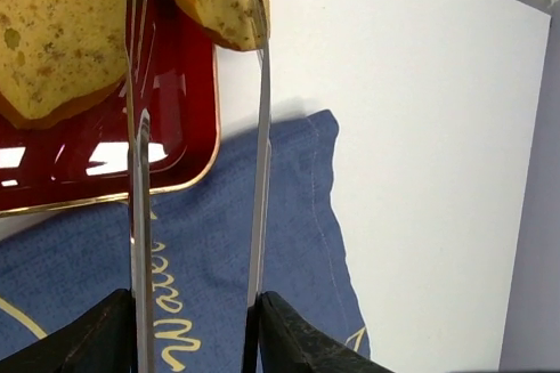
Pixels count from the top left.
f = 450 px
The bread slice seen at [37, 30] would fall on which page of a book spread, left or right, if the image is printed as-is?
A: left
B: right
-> A
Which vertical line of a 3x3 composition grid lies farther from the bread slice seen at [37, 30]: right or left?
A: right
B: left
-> A
